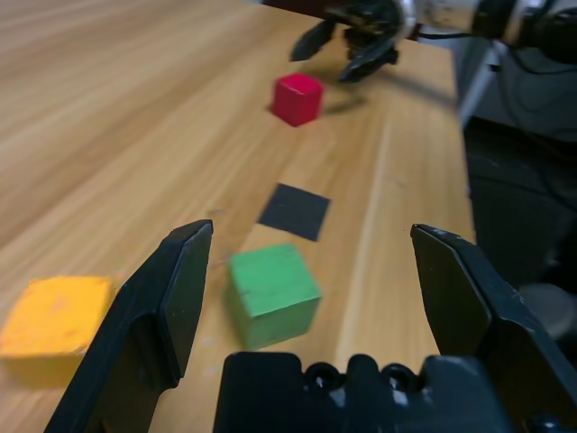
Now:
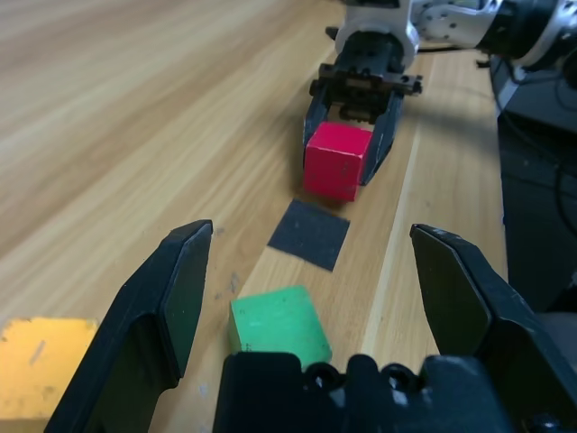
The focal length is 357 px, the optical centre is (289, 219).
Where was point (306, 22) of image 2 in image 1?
[281, 31]
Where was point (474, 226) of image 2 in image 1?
[443, 201]
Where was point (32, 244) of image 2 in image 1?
[37, 228]
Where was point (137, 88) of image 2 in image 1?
[125, 93]
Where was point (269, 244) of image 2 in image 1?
[257, 221]
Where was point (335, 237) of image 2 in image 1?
[318, 214]
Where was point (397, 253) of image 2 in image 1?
[375, 225]
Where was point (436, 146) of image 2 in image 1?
[406, 135]
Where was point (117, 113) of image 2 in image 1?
[108, 114]
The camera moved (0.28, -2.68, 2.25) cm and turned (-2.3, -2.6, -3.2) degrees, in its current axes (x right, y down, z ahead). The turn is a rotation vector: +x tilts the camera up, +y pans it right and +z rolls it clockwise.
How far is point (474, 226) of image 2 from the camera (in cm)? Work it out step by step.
Match in image 1: (443, 201)
Lens distortion: small
With the camera's turn undone = (443, 201) rotated by (2.3, 2.6, 3.2) degrees = (464, 195)
Shift in y = 195 - 226 = -31 px
Pixels from centre = 195 - 219 = -24 px
Depth = (focal length × move down - pixels from centre × move ahead) / shift = (357 × (-2.68) - (-24) × 2.25) / (-31) = (-956.76 - (-54)) / (-31) = -902.76 / (-31) = 29.1 cm
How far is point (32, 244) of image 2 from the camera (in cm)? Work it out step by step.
Match in image 1: (37, 228)
Lens distortion: small
With the camera's turn undone = (37, 228) rotated by (2.3, 2.6, 3.2) degrees = (61, 200)
Shift in y = 200 - 244 = -44 px
Pixels from centre = 200 - 219 = -19 px
Depth = (focal length × move down - pixels from centre × move ahead) / shift = (357 × (-2.68) - (-19) × 2.25) / (-44) = (-956.76 - (-42.75)) / (-44) = -914.01 / (-44) = 20.8 cm
